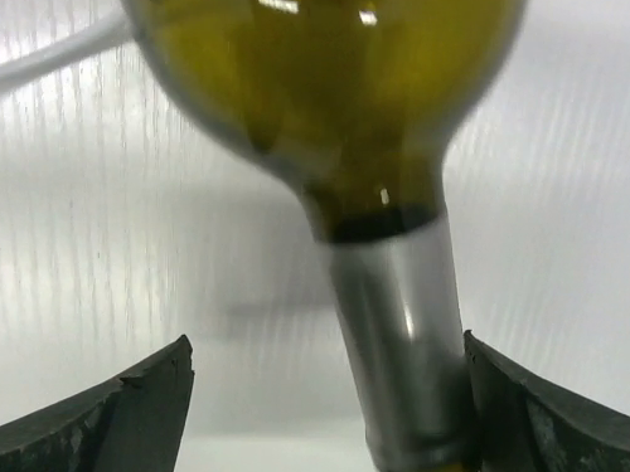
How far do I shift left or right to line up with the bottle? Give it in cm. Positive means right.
0.5
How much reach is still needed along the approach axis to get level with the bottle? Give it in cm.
2.7
